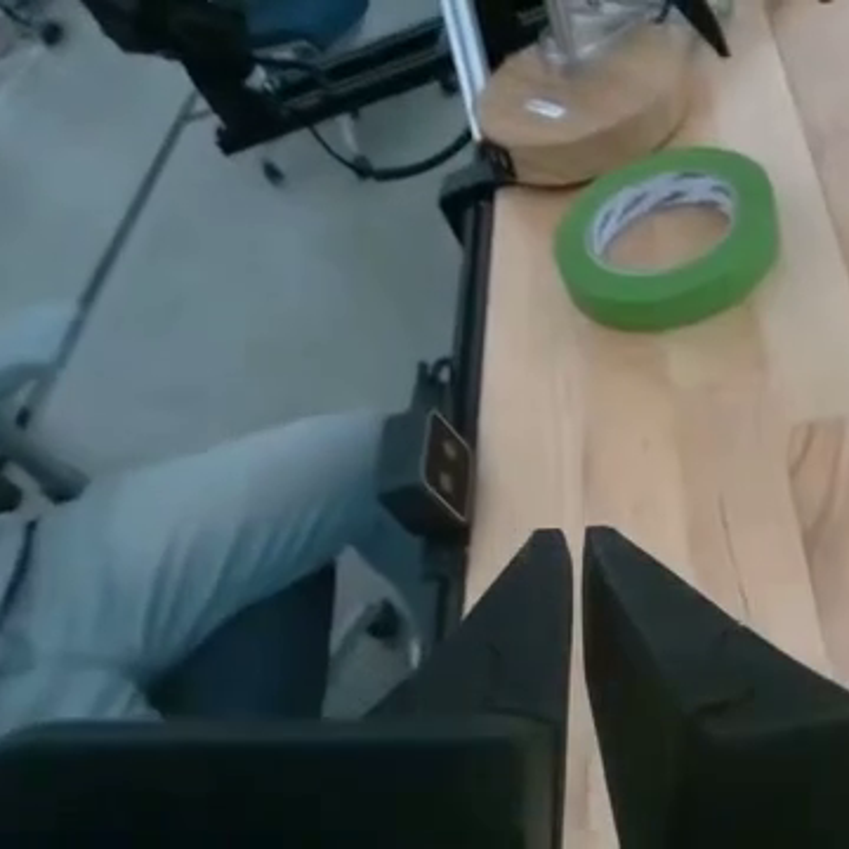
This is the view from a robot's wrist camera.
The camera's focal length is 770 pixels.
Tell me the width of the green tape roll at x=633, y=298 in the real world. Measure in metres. That'd be about 0.115 meters.
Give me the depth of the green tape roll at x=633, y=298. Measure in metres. Its depth is about 0.394 meters.
